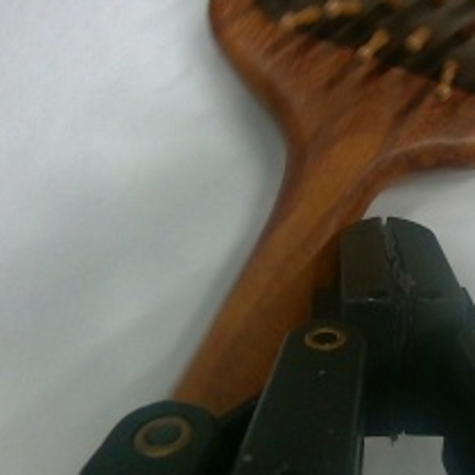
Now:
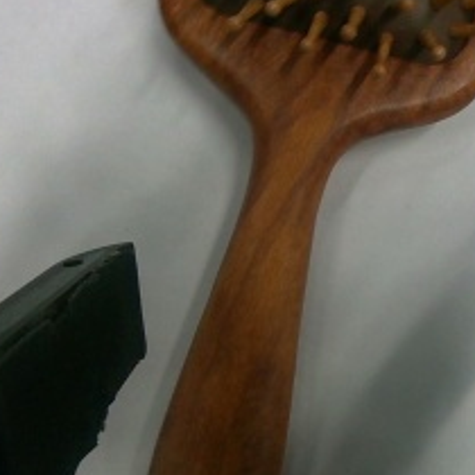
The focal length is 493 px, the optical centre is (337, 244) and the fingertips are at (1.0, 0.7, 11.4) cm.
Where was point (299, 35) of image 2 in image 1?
[352, 51]
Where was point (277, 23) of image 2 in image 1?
[330, 37]
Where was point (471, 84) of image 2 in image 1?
out of view
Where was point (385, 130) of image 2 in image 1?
[437, 166]
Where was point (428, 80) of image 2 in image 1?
out of view
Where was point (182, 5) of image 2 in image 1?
[232, 8]
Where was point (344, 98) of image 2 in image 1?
[395, 125]
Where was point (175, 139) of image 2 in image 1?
[194, 146]
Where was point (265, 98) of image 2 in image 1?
[306, 114]
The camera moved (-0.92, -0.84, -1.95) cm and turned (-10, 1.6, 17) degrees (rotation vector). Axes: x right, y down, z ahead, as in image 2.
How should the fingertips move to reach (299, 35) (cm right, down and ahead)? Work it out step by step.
Same point in image 1: (352, 51)
Lens distortion: small
With the camera's turn undone = (352, 51) rotated by (10, -1.6, -17) degrees = (263, -49)
Parallax in y = -49 − 35 = -84 px
Pixels from centre = -49 − 244 = -293 px
Depth = (focal length × move down − pixels from centre × move ahead) / parallax = (493 × (-0.84) − (-293) × (-1.95)) / (-84) = (-414.12 − 571.35) / (-84) = -985.47 / (-84) = 11.7 cm
Right of the camera = (x − centre x) × depth / focal length = (299 − 337) × 11.7 / 493 = -0.9 cm
Down from the camera = (y − centre y) × depth / focal length = (35 − 244) × 11.7 / 493 = -5.0 cm
Offset = (right, down, depth) − fingertips = (-0.9, -5.0, 11.7) − (1.0, 0.7, 11.4) = (-1.9, -5.7, 0.3) cm
Would closing now pinch that exact spot? no
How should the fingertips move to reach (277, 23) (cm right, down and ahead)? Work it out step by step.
Same point in image 1: (330, 37)
Lens distortion: small
With the camera's turn undone = (330, 37) rotated by (10, -1.6, -17) degrees = (235, -58)
Parallax in y = -58 − 23 = -81 px
Pixels from centre = -58 − 244 = -302 px
Depth = (focal length × move down − pixels from centre × move ahead) / parallax = (493 × (-0.84) − (-302) × (-1.95)) / (-81) = (-414.12 − 588.9) / (-81) = -1003.02 / (-81) = 12.4 cm
Right of the camera = (x − centre x) × depth / focal length = (277 − 337) × 12.4 / 493 = -1.5 cm
Down from the camera = (y − centre y) × depth / focal length = (23 − 244) × 12.4 / 493 = -5.6 cm
Offset = (right, down, depth) − fingertips = (-1.5, -5.6, 12.4) − (1.0, 0.7, 11.4) = (-2.5, -6.3, 1.0) cm
Would closing now pinch that exact spot? no
